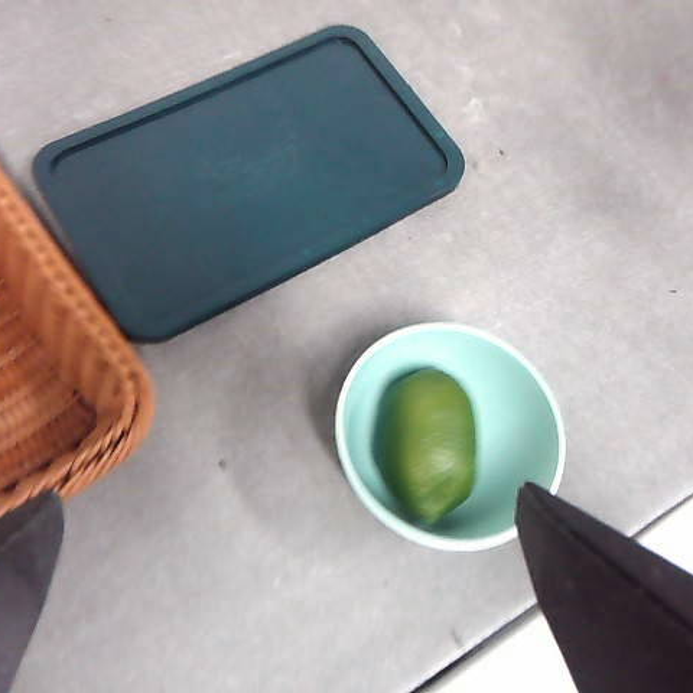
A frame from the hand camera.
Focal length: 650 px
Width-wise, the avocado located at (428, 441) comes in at five centimetres.
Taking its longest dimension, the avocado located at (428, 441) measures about eight centimetres.
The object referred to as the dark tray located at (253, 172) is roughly twenty-seven centimetres long.
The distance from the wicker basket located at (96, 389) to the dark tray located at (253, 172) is nineteen centimetres.
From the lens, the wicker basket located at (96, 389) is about thirty-six centimetres away.
